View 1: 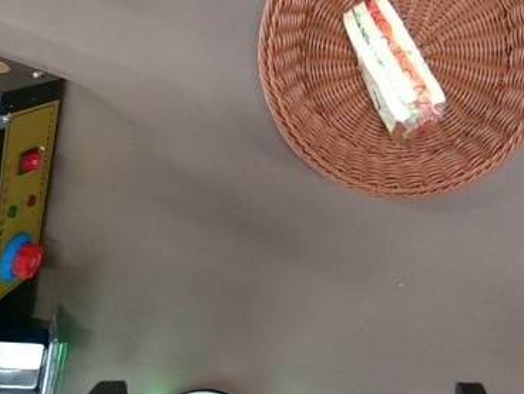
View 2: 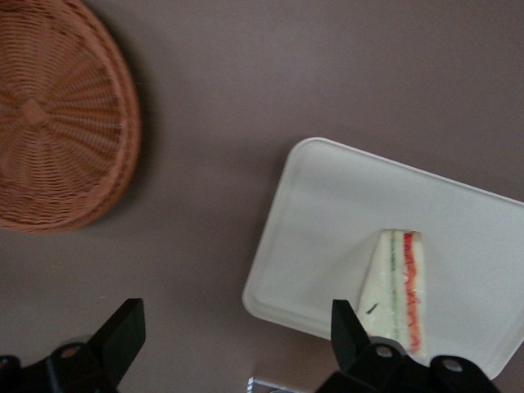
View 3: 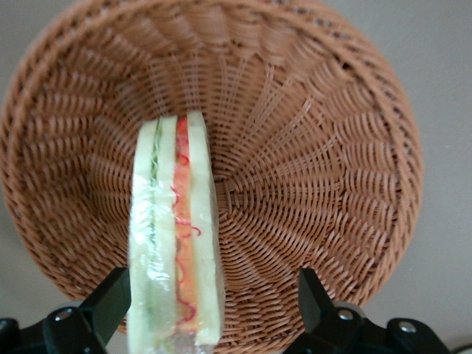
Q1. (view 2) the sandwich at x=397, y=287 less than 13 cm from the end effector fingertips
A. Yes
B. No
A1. B.

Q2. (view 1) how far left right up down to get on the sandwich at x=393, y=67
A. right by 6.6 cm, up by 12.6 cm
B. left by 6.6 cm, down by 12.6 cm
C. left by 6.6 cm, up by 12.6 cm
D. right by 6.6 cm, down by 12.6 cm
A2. A.

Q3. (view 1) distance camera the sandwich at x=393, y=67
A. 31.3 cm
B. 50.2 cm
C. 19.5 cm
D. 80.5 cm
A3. B.

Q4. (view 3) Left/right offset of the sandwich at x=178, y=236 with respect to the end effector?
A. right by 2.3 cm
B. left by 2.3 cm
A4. B.

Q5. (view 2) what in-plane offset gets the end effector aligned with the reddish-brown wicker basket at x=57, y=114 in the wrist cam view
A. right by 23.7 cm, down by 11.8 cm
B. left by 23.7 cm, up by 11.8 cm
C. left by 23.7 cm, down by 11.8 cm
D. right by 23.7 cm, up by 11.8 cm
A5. B.

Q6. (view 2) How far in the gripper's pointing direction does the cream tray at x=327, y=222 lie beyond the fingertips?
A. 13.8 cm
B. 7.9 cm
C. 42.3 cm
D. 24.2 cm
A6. D.

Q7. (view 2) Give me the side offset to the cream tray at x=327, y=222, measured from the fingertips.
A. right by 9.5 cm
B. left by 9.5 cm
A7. A.

